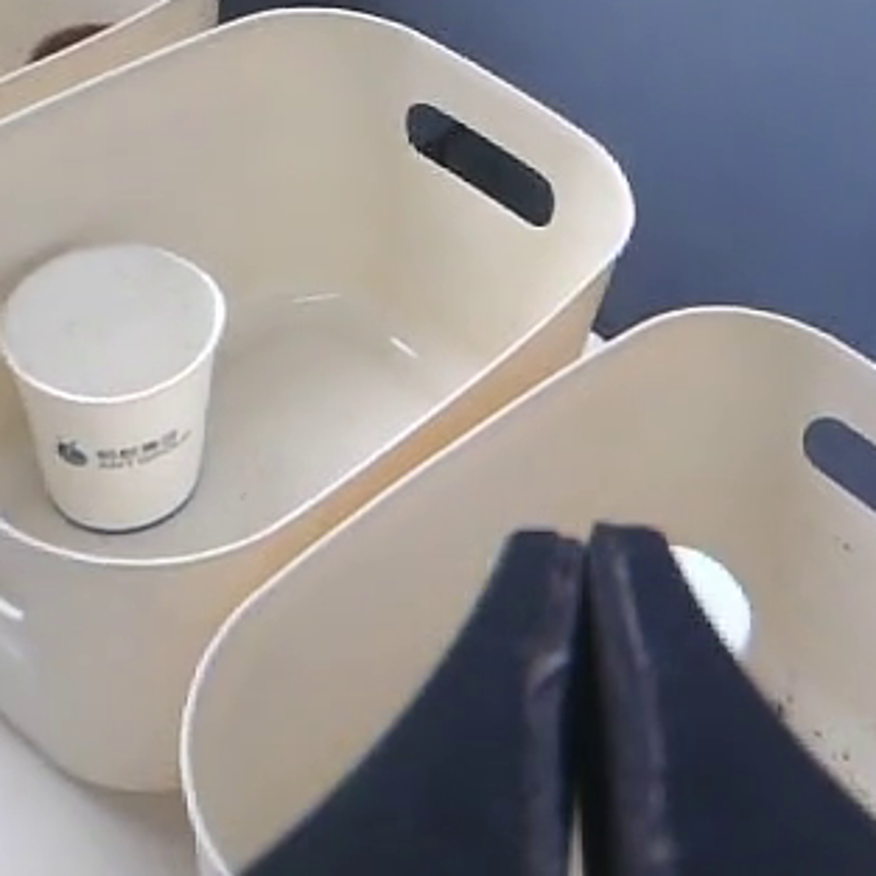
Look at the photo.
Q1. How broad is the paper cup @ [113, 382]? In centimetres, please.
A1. 6.2

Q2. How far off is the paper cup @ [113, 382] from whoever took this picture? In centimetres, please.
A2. 47.6

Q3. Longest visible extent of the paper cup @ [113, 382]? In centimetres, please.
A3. 10.3

